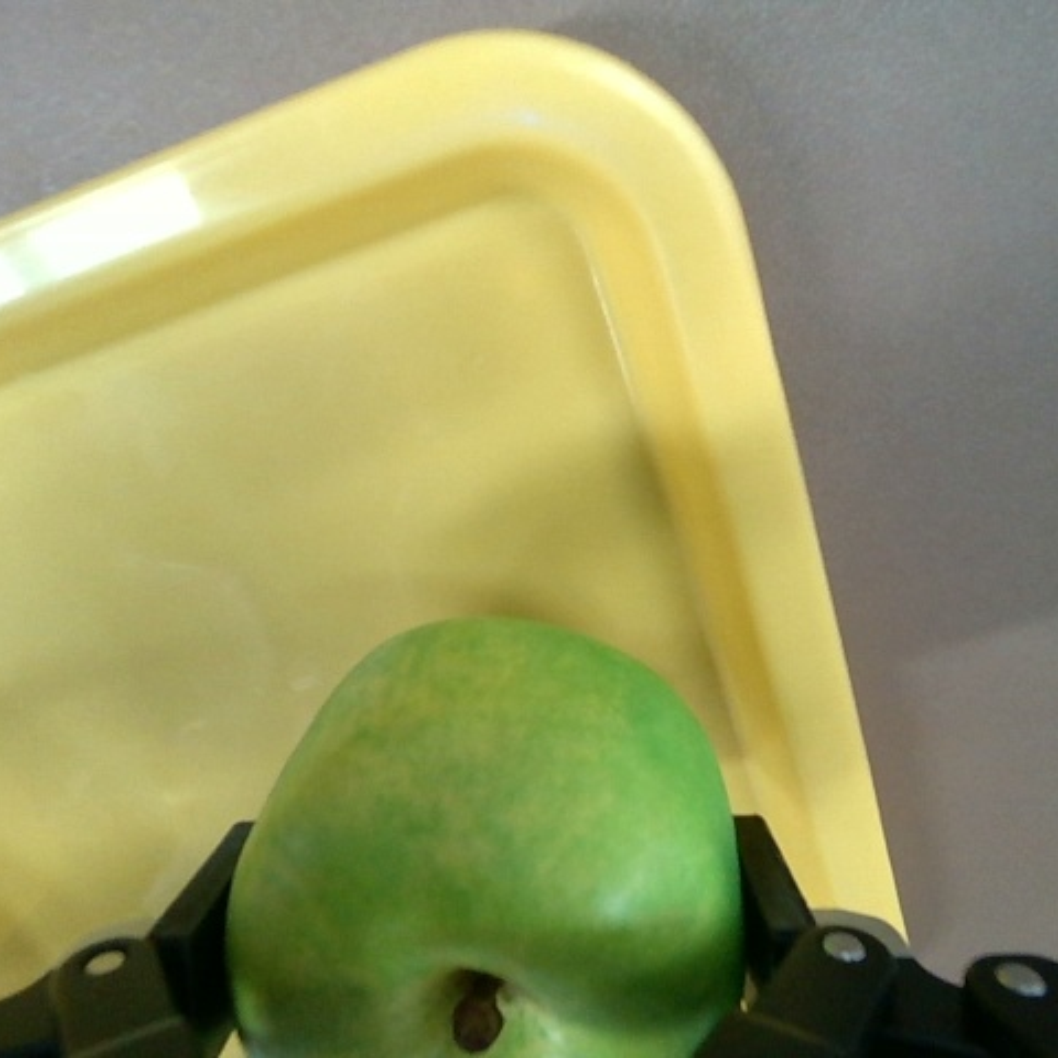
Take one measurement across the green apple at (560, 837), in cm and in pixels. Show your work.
Real size ≈ 6.8 cm
Opposite edges: (250, 837), (732, 837)
Size in pixels = 732 - 250 = 482 px
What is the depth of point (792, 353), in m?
0.162
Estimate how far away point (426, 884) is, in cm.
10.2
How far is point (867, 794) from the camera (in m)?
0.171
